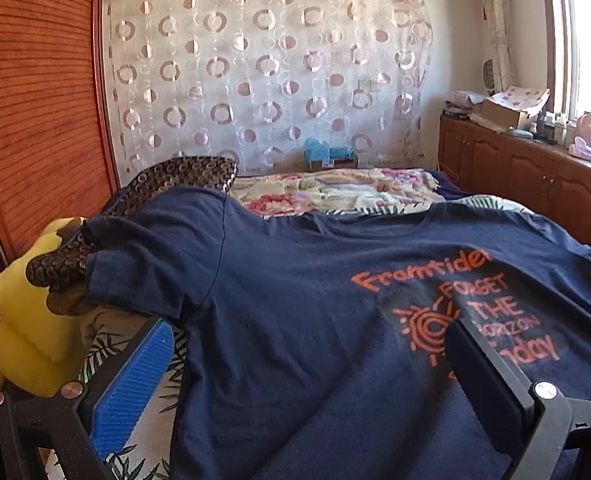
Is the distance from the camera to pixel x=373, y=374 greater than the distance to pixel x=493, y=33? Nope.
Please tell me the depth of pixel x=309, y=191 as seen from the camera. Round it. 1.3 metres.
Tell me: pixel x=404, y=109 or pixel x=179, y=52, which is nearer the camera? Pixel x=179, y=52.
Give me the depth of pixel x=511, y=41. Round it. 1.5 metres.
Any idea how far pixel x=404, y=109 is from pixel x=493, y=33? Round it. 0.9 metres.
Any idea how far pixel x=511, y=41 is from pixel x=373, y=374? Round it. 2.4 metres.
